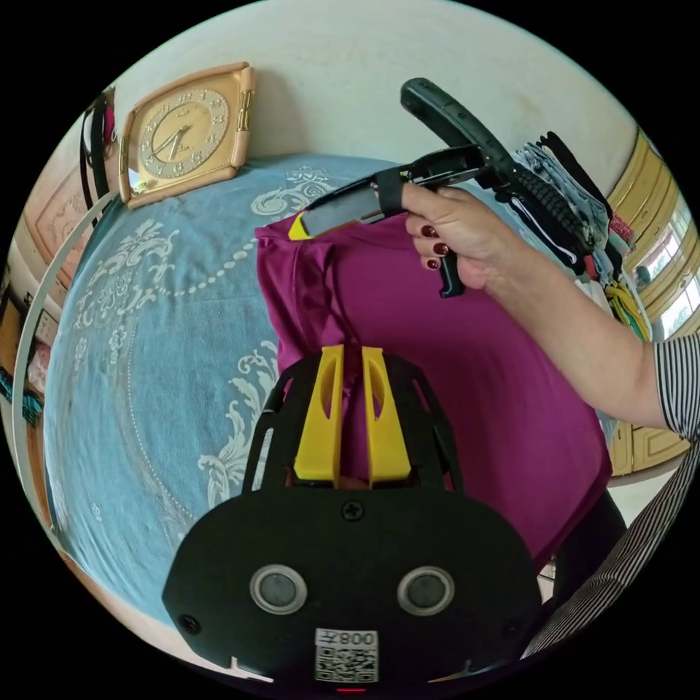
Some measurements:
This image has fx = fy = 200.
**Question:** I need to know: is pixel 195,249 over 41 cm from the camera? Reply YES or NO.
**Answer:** NO

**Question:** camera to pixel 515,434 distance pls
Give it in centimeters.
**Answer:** 22.3 cm

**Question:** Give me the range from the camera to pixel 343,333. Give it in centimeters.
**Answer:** 22.7 cm

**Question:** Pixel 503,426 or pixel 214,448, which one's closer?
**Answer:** pixel 214,448

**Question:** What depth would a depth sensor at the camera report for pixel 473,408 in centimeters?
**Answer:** 22.8 cm

